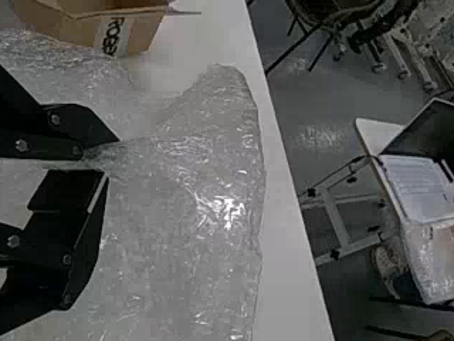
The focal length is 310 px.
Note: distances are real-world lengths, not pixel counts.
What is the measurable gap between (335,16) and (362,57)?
161.1 cm

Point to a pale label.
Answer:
(114,37)

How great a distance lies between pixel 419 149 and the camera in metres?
1.031

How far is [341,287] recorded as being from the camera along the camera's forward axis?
1619mm

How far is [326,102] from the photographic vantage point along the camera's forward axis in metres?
2.436

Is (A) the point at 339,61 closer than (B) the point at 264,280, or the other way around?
(B) the point at 264,280

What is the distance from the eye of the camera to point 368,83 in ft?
9.666

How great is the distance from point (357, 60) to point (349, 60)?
170mm

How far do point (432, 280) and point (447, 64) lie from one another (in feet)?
16.228

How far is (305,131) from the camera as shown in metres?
2.153

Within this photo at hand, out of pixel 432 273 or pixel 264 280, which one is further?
pixel 432 273

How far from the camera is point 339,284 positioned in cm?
161.8

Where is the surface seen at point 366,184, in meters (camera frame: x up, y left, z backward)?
(-0.096, -0.989, -2.104)

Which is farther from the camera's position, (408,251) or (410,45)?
(410,45)

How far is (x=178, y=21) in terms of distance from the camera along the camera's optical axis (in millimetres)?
608

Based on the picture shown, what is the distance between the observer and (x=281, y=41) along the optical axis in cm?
246.5

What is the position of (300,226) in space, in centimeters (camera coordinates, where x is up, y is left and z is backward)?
(-9.6, -12.5, -51.9)

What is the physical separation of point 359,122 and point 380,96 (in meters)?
2.323
